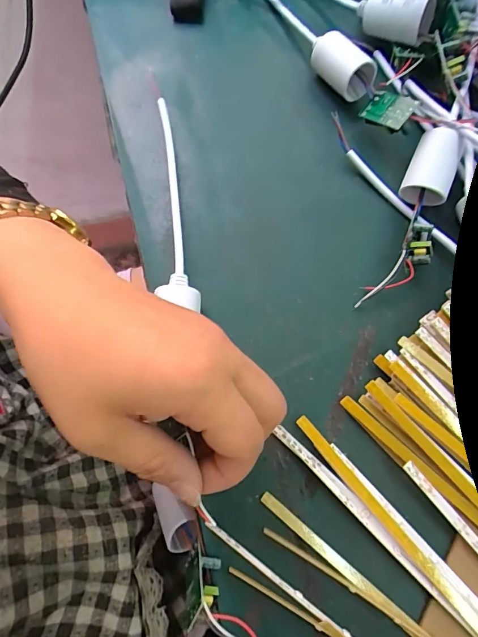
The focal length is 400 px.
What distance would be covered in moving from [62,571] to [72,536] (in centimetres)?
2.2

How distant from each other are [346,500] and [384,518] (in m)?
0.022

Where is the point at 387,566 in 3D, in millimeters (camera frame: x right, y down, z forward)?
(79, 132, 214)

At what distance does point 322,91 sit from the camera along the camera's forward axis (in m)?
0.304

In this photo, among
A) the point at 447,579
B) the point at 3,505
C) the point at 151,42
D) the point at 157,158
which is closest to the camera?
the point at 447,579

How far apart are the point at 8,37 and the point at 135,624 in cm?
76.5

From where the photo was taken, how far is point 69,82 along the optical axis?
0.716 meters

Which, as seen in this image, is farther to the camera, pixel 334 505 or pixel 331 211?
pixel 331 211

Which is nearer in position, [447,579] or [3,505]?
[447,579]

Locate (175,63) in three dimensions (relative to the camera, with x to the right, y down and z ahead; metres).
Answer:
(-0.048, -0.193, 0.305)

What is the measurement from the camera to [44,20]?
0.621 m

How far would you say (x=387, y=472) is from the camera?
230 mm

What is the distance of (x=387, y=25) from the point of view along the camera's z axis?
29.3 cm

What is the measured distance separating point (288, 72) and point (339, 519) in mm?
314

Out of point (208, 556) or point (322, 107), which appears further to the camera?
point (322, 107)

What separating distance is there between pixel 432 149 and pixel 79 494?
33.1 centimetres

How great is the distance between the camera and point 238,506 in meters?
0.221

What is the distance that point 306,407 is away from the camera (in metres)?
0.237

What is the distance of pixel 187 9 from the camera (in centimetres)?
31.8

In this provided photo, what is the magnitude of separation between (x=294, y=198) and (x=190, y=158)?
3.20 inches

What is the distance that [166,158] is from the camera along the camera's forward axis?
0.285m

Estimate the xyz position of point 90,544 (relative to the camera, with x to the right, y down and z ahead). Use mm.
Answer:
(-92, 140, 250)

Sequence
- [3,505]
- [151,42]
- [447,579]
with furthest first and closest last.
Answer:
[151,42] > [3,505] > [447,579]
